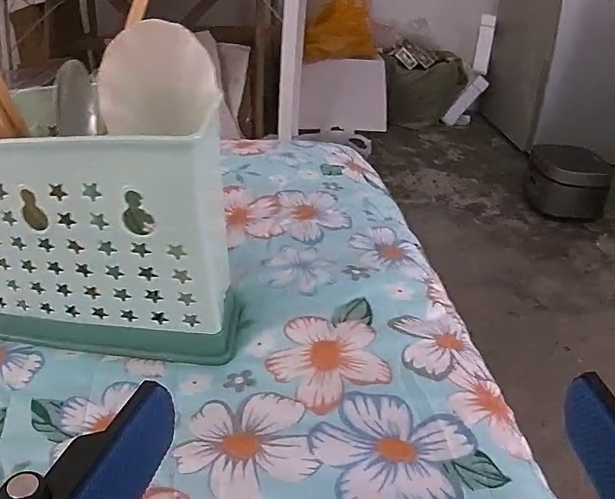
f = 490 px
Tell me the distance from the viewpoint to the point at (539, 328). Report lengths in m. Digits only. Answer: 1.02
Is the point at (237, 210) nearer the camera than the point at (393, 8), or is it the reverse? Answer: point at (237, 210)
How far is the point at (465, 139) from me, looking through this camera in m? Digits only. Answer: 1.96
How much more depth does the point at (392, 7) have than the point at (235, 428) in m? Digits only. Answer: 1.75
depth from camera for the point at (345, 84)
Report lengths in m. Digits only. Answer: 1.78
